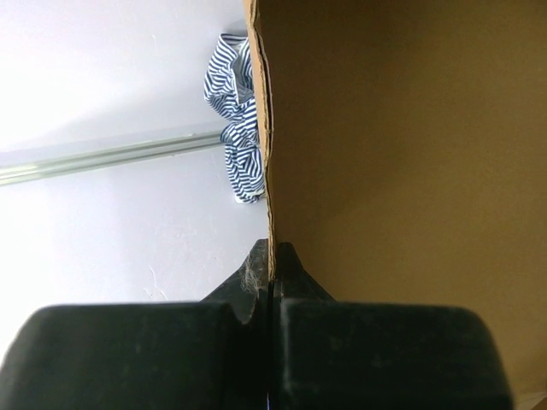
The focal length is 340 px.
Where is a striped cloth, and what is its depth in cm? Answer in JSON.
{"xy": [228, 77], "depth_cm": 60.0}
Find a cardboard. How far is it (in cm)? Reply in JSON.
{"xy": [403, 115], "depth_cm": 15.7}
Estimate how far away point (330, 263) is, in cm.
16.0
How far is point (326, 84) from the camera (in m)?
0.143
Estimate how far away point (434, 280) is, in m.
0.171
